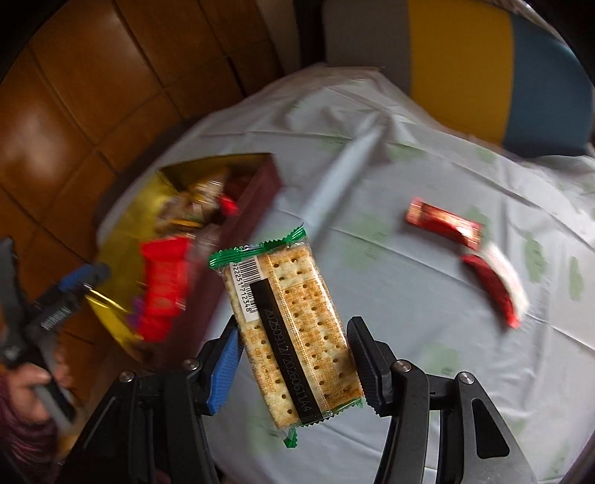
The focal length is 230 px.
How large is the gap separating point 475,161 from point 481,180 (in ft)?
0.135

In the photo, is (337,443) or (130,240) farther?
(130,240)

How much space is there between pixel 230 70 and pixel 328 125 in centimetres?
97.4

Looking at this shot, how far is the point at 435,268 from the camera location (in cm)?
18.4

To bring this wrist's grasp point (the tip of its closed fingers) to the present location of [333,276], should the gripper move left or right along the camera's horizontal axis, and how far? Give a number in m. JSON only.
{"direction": "right", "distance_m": 0.033}

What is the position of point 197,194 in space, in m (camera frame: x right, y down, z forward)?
(-0.136, -0.090, 0.287)

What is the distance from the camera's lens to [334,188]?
0.262 metres

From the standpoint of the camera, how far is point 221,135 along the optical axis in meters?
0.449

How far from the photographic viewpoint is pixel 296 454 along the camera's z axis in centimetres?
13.3

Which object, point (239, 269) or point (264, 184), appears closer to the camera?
point (239, 269)

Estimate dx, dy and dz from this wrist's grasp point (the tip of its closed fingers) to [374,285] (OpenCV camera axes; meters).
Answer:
(0.067, -0.015, 0.062)

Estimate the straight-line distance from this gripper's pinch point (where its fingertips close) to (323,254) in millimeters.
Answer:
103

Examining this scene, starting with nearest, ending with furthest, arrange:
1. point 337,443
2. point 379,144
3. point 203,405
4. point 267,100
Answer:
1. point 203,405
2. point 337,443
3. point 379,144
4. point 267,100

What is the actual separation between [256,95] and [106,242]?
2.038ft

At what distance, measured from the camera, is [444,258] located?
7.30 inches

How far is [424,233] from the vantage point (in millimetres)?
202

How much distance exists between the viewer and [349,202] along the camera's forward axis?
0.243m

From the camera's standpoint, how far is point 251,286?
0.109m

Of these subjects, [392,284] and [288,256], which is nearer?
[288,256]

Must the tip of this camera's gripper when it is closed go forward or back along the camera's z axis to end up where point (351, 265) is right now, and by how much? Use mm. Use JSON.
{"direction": "forward", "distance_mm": 77}

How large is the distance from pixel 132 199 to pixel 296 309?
56.3cm

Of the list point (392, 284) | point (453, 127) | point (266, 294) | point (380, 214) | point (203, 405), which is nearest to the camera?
point (203, 405)

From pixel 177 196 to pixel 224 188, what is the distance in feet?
0.362

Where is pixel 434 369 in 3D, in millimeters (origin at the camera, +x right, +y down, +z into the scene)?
(111, 87, 143)

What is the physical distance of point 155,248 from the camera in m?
0.226

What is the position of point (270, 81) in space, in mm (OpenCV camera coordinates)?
(-152, -1057, 1047)

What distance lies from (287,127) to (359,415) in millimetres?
435
